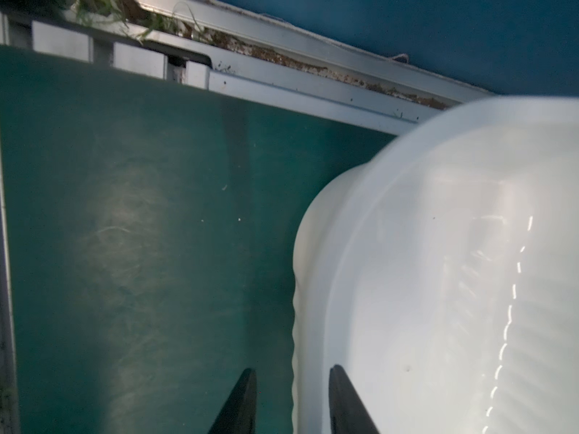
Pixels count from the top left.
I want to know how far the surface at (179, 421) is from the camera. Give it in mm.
about 132 mm
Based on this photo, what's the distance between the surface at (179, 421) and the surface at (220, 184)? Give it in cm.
about 12.6 cm
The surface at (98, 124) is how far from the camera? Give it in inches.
about 4.2 in
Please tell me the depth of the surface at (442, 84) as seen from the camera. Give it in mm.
about 144 mm
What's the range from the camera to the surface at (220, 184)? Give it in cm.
about 12.0 cm
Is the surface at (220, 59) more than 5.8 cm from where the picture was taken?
yes
